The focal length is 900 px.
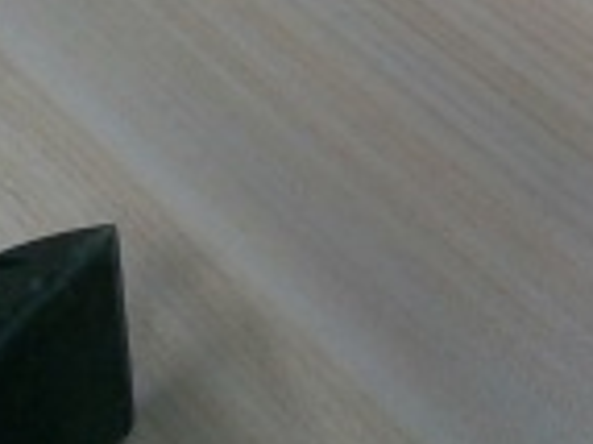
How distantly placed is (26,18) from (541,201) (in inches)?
2.95

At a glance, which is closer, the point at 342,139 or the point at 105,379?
the point at 105,379

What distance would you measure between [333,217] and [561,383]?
0.110ft

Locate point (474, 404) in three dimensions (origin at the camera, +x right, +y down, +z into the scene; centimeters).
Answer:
(2.0, 2.0, 9.8)

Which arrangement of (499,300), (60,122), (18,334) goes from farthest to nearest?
(60,122)
(499,300)
(18,334)

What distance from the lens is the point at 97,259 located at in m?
0.080

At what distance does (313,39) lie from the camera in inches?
4.83

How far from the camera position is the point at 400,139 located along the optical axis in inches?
4.47

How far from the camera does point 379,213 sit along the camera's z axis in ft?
0.359

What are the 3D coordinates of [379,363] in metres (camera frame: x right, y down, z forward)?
(0.010, 0.016, 0.101)

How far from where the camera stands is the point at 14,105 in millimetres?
125

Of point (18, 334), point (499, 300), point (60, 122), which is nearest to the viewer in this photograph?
point (18, 334)

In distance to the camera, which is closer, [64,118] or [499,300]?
[499,300]

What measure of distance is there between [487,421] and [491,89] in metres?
0.043

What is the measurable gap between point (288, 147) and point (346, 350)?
0.091 feet

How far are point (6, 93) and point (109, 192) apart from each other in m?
0.022

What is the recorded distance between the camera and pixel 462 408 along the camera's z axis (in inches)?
3.84

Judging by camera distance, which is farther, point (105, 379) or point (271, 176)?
point (271, 176)

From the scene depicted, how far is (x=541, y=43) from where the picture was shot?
0.117m

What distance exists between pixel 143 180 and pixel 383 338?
0.037 meters

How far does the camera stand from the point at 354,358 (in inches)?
4.02

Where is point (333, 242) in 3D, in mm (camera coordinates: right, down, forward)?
(5, 2, 109)

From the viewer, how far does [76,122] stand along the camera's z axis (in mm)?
122
